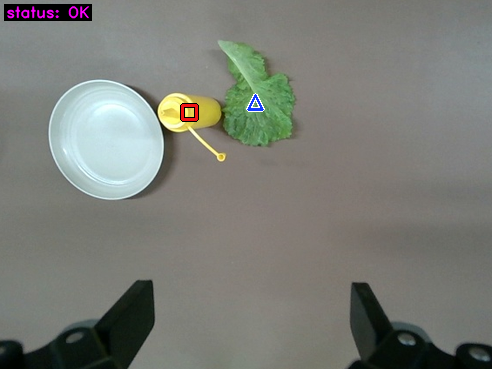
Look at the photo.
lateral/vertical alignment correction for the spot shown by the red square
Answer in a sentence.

The alignment correction needed for the spot shown by the red square in the end effector's frame is 9 centimetres left and 10 centimetres up.

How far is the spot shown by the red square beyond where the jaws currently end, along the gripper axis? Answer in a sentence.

Measured along the approach axis, the fingertips are short of the spot shown by the red square by 26 centimetres.

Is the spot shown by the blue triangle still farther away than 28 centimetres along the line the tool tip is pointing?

Yes.

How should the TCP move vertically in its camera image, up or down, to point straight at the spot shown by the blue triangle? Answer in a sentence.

Pointing the TCP at the spot shown by the blue triangle means moving it in the image up.

